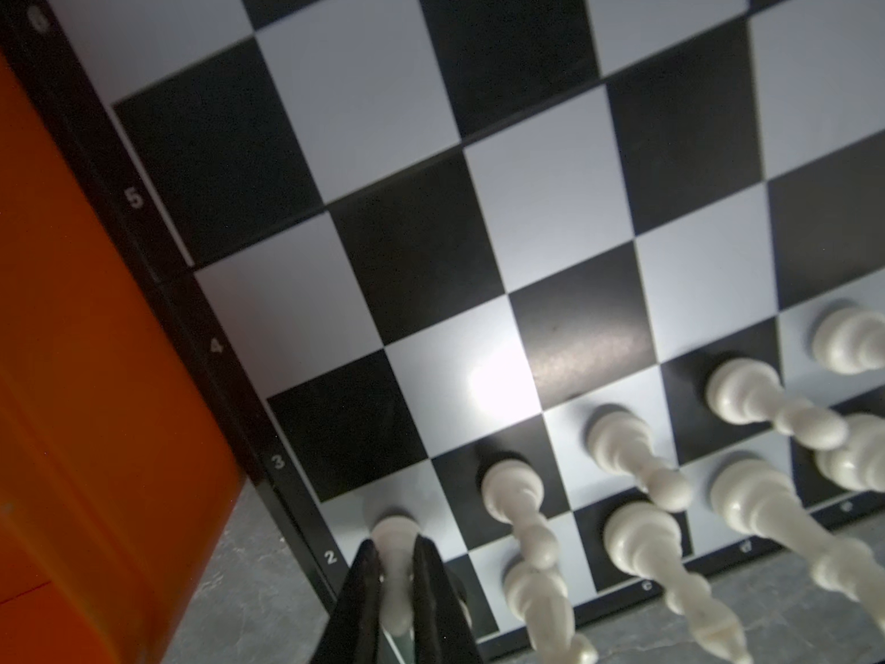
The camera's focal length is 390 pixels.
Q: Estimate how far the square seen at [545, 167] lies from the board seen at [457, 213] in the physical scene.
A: I get 2.1 cm.
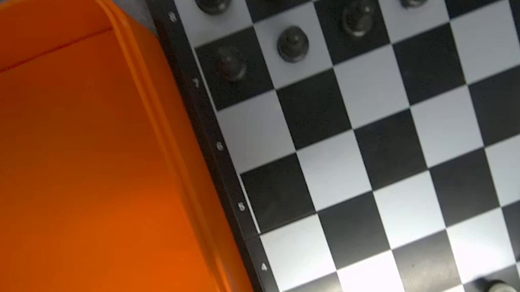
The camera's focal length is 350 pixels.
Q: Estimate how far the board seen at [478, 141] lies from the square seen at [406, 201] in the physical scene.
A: I get 4.7 cm.
